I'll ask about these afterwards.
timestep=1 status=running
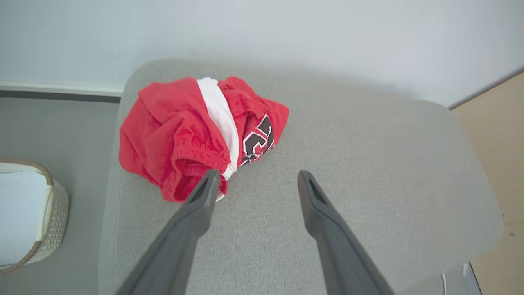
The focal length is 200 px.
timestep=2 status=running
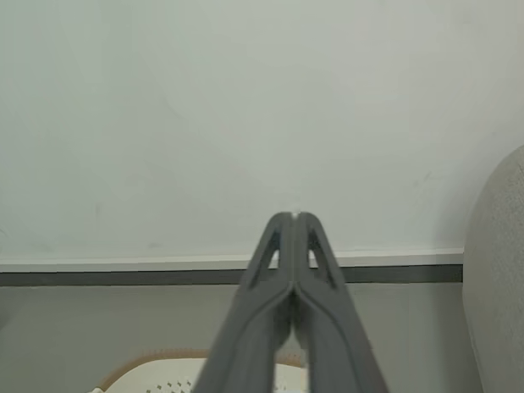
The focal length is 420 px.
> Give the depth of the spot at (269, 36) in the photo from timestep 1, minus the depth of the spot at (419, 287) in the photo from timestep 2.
-0.245 metres
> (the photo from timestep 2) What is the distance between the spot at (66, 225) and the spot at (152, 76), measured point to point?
0.382 metres
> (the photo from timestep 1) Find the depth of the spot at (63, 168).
0.519 metres
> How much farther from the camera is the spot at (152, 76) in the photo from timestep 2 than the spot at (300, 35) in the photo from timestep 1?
0.171 metres
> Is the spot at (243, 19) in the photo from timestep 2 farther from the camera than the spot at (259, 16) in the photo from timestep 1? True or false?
true
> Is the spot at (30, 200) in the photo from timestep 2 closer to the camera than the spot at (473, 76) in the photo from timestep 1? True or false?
false
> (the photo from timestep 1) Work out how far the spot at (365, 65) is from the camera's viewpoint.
0.519 metres
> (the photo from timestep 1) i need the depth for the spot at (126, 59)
0.496 metres
